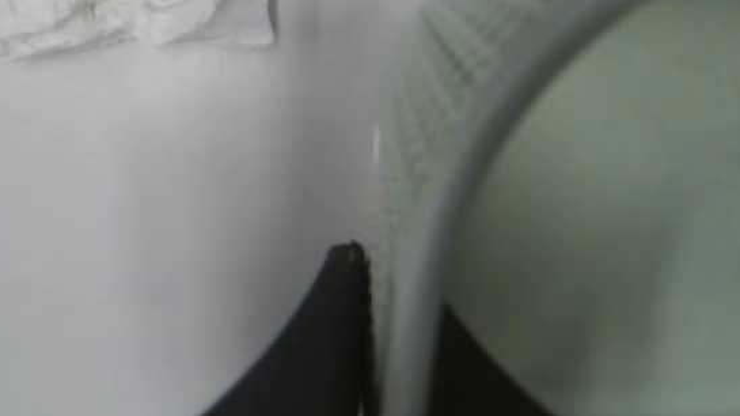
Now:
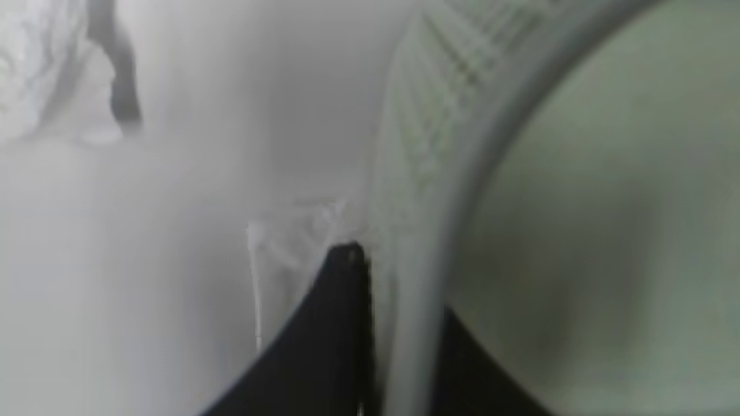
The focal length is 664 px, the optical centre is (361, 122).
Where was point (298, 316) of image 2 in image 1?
on the gripper
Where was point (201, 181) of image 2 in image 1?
[328, 100]
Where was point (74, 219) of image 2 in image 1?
[214, 129]
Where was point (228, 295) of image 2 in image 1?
[346, 212]
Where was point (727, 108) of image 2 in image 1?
out of view
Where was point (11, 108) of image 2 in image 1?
[184, 7]
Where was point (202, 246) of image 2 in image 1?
[326, 163]
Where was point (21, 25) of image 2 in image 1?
out of view
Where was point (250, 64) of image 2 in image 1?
out of view
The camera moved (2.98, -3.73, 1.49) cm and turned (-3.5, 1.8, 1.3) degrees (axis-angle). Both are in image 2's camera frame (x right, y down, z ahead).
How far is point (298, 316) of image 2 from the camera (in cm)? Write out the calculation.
Match in image 1: it moves with the camera, so can't triangulate
Depth ≈ 9.2 cm
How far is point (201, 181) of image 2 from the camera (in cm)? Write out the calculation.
Match in image 1: (328, 100)
Lens distortion: small
Without the rotation = (328, 100) rotated by (3.5, -1.8, -1.3) degrees = (306, 60)
Parallax in y = 60 − 181 = -121 px
Pixels from centre = 60 − 122 = -62 px
Depth = (focal length × move down − pixels from centre × move ahead) / parallax = (664 × (-3.73) − (-62) × 1.49) / (-121) = (-2476.72 − (-92.38)) / (-121) = -2384.34 / (-121) = 19.7 cm
